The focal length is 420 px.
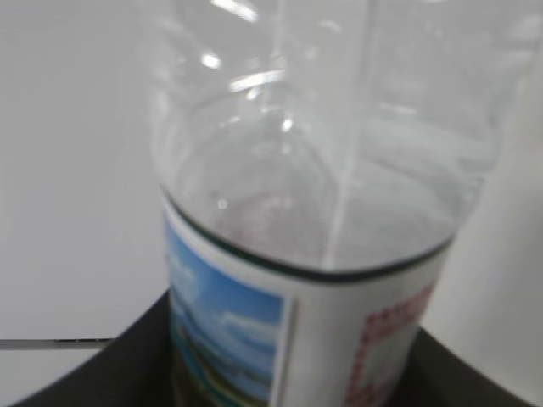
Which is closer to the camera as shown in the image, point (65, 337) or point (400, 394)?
point (400, 394)

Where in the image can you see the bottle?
(323, 211)

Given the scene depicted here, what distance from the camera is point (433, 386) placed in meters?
0.072

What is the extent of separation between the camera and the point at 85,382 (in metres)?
0.071

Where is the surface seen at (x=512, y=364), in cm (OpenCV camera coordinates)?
(11.2, 8.2, 19.6)

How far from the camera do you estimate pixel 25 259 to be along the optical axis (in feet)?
1.053

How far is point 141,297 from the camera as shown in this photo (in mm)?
332

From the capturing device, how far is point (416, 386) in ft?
0.243

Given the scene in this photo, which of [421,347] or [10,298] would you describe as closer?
[421,347]

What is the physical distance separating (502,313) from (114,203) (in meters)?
0.274

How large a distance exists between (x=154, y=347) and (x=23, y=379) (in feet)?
1.000

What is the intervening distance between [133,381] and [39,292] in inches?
11.62

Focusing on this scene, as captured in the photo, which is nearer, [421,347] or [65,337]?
[421,347]

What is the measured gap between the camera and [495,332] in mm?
209

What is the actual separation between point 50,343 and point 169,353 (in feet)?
0.944

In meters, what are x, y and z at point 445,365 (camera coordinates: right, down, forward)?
(0.032, 0.033, 0.078)

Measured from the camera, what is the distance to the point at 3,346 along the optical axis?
31.5 centimetres

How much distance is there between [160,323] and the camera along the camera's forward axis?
0.091 meters
